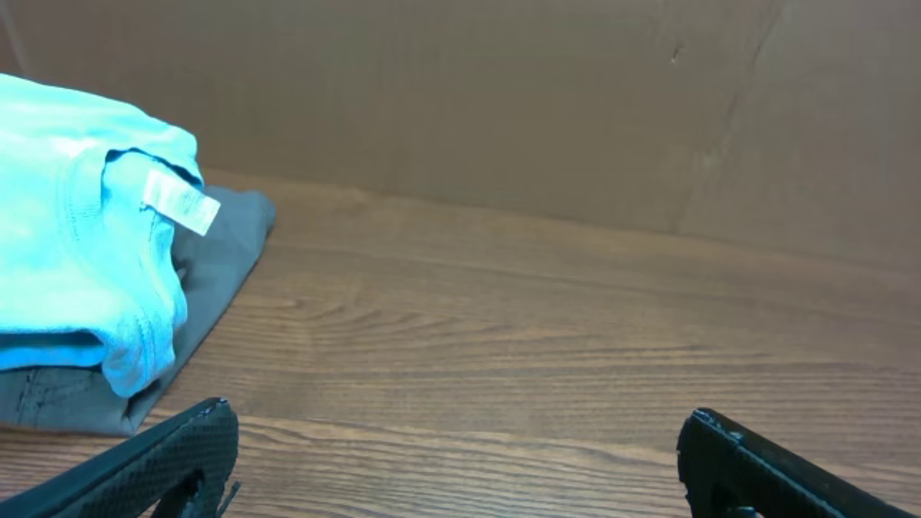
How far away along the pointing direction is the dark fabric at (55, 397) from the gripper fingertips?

11.8 cm or so.

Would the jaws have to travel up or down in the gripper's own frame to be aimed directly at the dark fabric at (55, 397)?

Move the gripper down.

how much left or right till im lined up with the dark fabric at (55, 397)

Should be 21.7 cm left.

